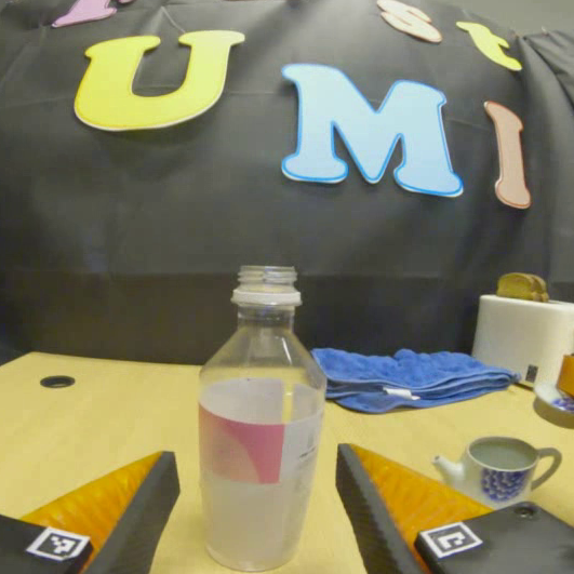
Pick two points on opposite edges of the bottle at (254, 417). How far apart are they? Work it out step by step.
True size ≈ 5.7 cm
Opposite edges: (198, 416), (321, 420)
Size in pixels = √((321 - 198)² + (420 - 416)²) = 123 px
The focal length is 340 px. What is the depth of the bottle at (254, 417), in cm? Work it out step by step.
Depth = focal length × true size / size in pixels = 340 × 5.7 / 123 = 15.8 cm
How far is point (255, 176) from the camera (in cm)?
54.8
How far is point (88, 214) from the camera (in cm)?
54.4
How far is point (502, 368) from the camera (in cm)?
51.5
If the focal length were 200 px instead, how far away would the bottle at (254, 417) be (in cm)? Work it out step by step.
Depth = focal length × true size / size in pixels = 200 × 5.7 / 123 = 9.3 cm
